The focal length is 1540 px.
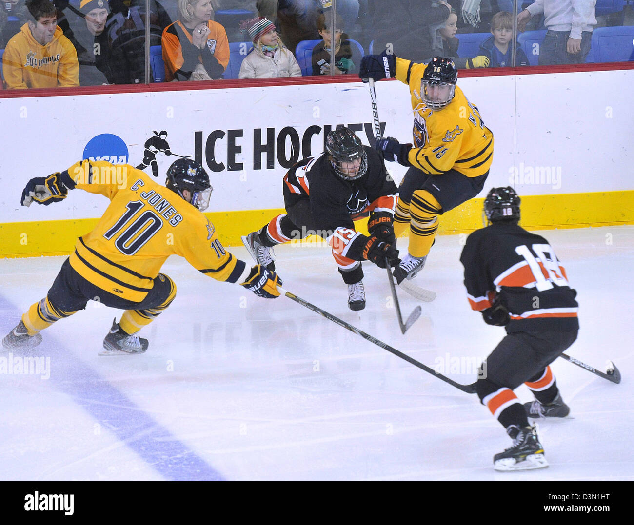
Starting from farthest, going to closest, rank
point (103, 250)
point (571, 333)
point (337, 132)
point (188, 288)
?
point (188, 288), point (337, 132), point (103, 250), point (571, 333)

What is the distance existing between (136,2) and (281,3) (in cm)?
94

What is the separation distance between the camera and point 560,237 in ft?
33.2

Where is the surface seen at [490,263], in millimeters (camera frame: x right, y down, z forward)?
(558, 3, 4941)

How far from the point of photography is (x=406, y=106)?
9.97 meters

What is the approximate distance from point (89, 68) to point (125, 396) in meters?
3.65

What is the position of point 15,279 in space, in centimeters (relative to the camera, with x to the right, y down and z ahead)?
(-171, 9, 869)

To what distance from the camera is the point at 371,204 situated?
311 inches

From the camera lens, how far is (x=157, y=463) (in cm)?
501

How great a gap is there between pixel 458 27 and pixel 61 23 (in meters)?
2.59

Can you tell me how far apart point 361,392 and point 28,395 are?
4.31 ft

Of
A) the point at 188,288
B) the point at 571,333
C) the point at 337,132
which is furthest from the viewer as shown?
the point at 188,288

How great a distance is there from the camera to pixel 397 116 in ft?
32.7

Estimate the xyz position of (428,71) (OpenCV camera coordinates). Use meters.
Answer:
(0.55, -0.93, 7.48)

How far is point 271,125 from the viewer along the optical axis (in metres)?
9.67

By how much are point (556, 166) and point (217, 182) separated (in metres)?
2.34

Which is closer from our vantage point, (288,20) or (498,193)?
(498,193)

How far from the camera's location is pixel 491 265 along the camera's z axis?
4941 mm

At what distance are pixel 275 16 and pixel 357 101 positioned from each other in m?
0.76

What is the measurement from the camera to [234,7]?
9.45 metres

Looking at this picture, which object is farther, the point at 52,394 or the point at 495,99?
the point at 495,99

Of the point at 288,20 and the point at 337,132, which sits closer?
the point at 337,132

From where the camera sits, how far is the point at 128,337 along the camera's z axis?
22.3 feet
